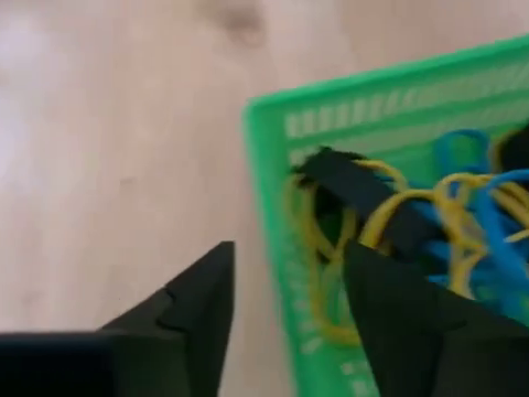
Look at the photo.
Q1. What's the remaining forward stroke to the green basket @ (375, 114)? Answer in inches.
A1. 2.4 in more.

Q2. left or right to line up w/ the green basket?
A2. It's right for the green basket.

Q3. camera view, up or down, to get the fingers pointed at the green basket
A3. Up, as the camera sees it.

